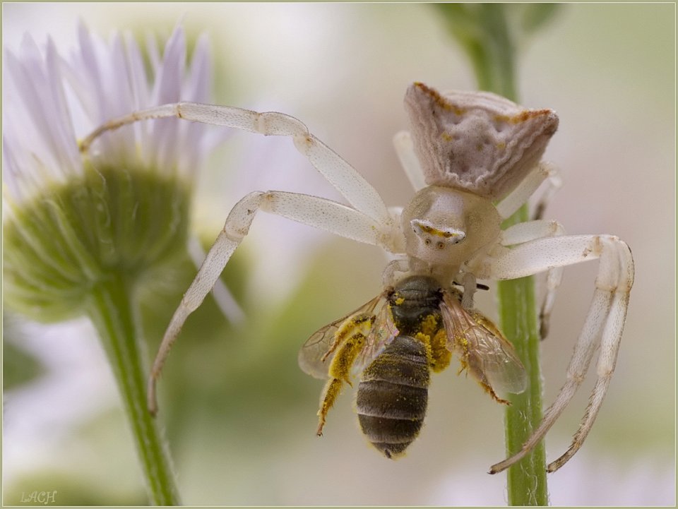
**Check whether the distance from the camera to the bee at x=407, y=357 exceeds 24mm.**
yes

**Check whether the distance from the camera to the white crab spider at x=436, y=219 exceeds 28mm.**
yes

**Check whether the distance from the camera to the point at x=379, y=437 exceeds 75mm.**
no

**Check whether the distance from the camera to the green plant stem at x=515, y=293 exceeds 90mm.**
no

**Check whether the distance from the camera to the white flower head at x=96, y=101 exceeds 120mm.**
no

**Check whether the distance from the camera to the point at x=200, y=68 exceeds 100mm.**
no

